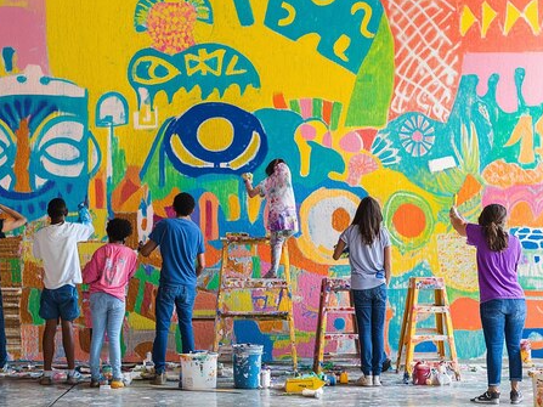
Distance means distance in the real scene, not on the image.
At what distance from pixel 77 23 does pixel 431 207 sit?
4.23 m

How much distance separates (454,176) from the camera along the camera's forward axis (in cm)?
1116

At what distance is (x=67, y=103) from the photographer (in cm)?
1112

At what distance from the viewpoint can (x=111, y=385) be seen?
9.07 metres

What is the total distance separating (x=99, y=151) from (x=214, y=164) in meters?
1.23

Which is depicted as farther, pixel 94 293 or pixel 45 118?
pixel 45 118

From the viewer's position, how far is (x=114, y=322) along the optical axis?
8.96m

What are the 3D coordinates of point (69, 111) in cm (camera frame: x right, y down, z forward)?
(-213, -98, 1112)

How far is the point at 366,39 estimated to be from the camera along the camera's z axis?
11.2 meters

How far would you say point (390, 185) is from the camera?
1113cm

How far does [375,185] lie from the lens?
1113 centimetres

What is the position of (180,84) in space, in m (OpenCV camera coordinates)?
(-0.97, -1.26, 11.14)

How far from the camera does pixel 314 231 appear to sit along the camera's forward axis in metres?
11.1

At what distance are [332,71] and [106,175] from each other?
2.63 metres

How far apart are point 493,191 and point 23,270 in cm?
505

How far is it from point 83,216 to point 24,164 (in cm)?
147

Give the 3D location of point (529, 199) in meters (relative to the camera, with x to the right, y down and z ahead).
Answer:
(2.73, -0.04, 11.18)

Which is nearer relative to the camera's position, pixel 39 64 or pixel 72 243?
pixel 72 243

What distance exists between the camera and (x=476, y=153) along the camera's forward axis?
36.7 ft

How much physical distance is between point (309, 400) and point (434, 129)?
391 centimetres
